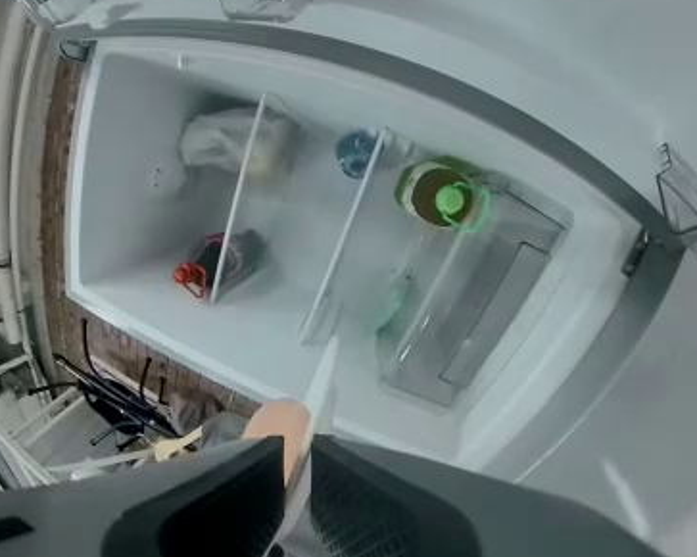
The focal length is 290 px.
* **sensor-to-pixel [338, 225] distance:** 750 mm
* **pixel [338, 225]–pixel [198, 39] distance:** 549 mm
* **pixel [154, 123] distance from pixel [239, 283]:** 390 mm
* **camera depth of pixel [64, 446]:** 786 mm
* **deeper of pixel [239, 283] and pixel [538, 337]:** Pixel [239, 283]
